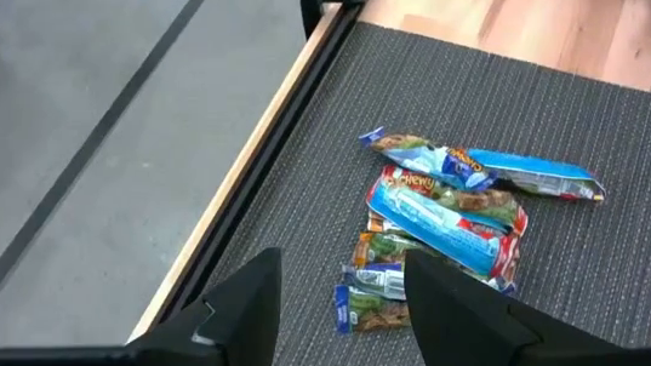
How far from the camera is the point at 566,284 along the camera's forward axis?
0.335 meters

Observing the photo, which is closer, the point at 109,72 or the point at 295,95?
the point at 295,95

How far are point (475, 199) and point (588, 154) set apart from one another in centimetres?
12.9

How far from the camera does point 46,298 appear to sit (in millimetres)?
1256

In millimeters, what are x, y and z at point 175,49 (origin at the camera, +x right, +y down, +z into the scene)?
(-651, -578, 1681)

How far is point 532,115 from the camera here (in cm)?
40.4

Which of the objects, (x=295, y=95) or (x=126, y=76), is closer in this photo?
(x=295, y=95)

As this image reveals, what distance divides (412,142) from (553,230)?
5.78 inches

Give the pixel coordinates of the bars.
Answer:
(450, 234)

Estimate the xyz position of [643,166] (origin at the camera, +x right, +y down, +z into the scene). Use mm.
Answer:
(290, -15, 370)

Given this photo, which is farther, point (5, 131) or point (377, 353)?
point (5, 131)

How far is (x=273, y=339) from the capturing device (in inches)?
3.71

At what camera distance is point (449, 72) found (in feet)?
1.436

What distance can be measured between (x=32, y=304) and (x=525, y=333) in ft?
5.311

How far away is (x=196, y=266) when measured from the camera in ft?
1.203

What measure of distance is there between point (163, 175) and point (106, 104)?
479 mm

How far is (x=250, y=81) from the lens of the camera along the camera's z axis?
1538 mm

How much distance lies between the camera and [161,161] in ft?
4.699
